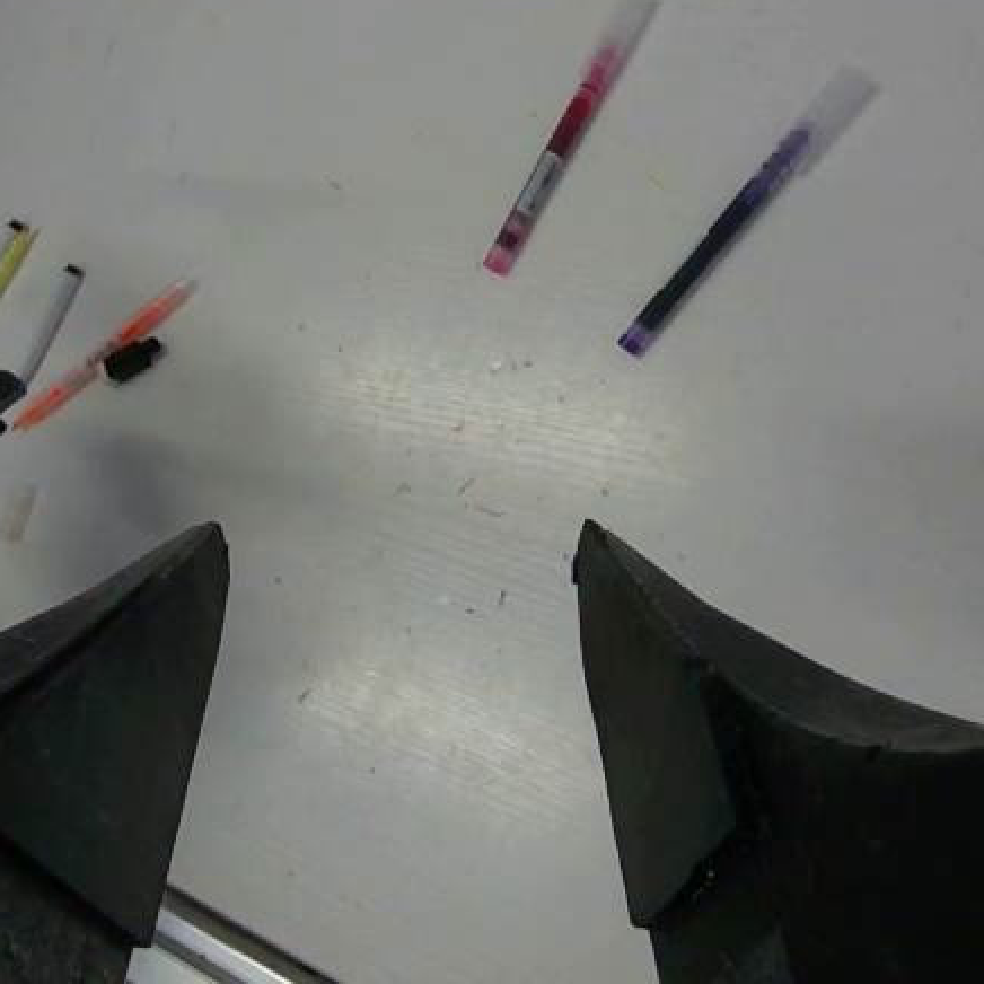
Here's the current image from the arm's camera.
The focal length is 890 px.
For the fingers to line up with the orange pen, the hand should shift 15.3 cm left.
